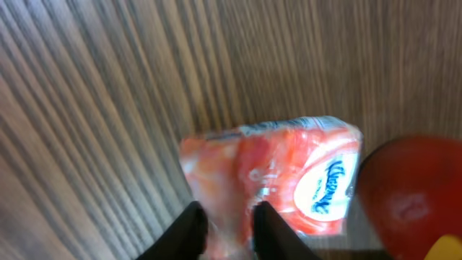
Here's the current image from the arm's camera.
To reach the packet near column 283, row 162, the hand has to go right.
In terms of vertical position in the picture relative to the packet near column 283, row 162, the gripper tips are further down.
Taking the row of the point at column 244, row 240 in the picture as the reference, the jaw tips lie above it.
